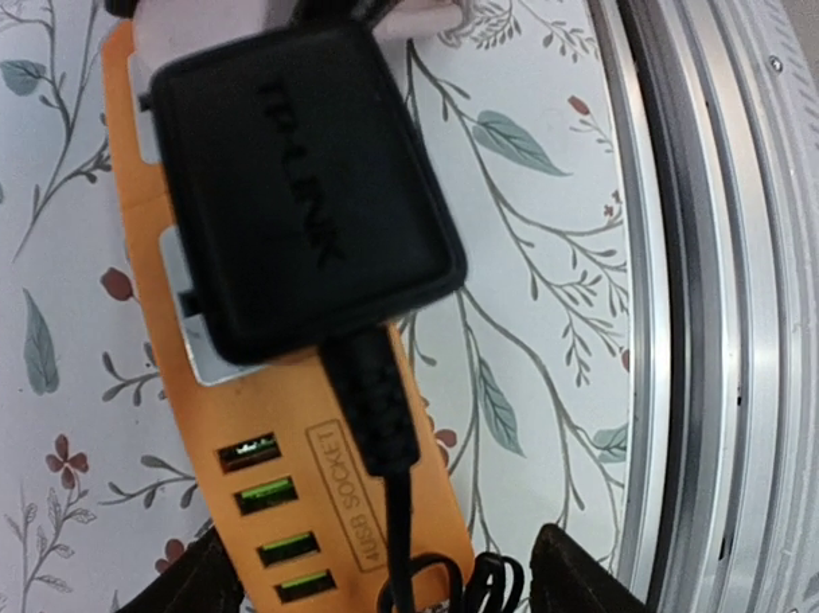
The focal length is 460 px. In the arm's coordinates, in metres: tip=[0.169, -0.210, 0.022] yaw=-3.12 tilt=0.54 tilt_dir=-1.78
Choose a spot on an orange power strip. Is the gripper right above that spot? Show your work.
Orange power strip: pixel (295, 503)
Going straight down, the gripper lands at: (386, 552)
Gap right in the image ≈ -0.020 m
Gap up in the image ≈ 0.014 m
Image right, in the arm's axes = (cos(yaw), sin(yaw)) = (cos(-3.12), sin(-3.12)) = (-1.000, -0.022)
Image up, in the arm's axes = (-sin(yaw), cos(yaw)) = (0.022, -1.000)
Move = gap right × image right + gap up × image up = -0.020 × (-1.000, -0.022) + 0.014 × (0.022, -1.000) = (0.020, -0.014) m
Target = tip + move = (0.169, -0.210) + (0.020, -0.014) = (0.189, -0.224) m
Length of the move = √(0.020² + (-0.014)²) = 0.024 m
Lined up (within 0.02 m)? 0.024 ≥ 0.02, so no
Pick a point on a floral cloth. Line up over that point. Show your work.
Floral cloth: pixel (82, 504)
Going straight down, the gripper lands at: (386, 552)
Gap right in the image ≈ -0.086 m
Gap up in the image ≈ -0.001 m
Image right, in the arm's axes = (cos(yaw), sin(yaw)) = (cos(-3.12), sin(-3.12)) = (-1.000, -0.022)
Image up, in the arm's axes = (-sin(yaw), cos(yaw)) = (0.022, -1.000)
Move = gap right × image right + gap up × image up = -0.086 × (-1.000, -0.022) + (-0.001) × (0.022, -1.000) = (0.086, 0.003) m
Target = tip + move = (0.169, -0.210) + (0.086, 0.003) = (0.255, -0.207) m
Length of the move = √(0.086² + 0.003²) = 0.086 m
Lined up already (within 0.02 m)? 0.086 ≥ 0.02, so no
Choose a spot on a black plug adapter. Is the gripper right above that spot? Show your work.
Black plug adapter: pixel (318, 229)
Going straight down, the gripper lands at: (386, 552)
Gap right in the image ≈ -0.014 m
Gap up in the image ≈ 0.055 m
Image right, in the arm's axes = (cos(yaw), sin(yaw)) = (cos(-3.12), sin(-3.12)) = (-1.000, -0.022)
Image up, in the arm's axes = (-sin(yaw), cos(yaw)) = (0.022, -1.000)
Move = gap right × image right + gap up × image up = -0.014 × (-1.000, -0.022) + 0.055 × (0.022, -1.000) = (0.015, -0.055) m
Target = tip + move = (0.169, -0.210) + (0.015, -0.055) = (0.184, -0.265) m
Length of the move = √(0.015² + (-0.055)²) = 0.057 m
Lined up (within 0.02 m)? 0.057 ≥ 0.02, so no
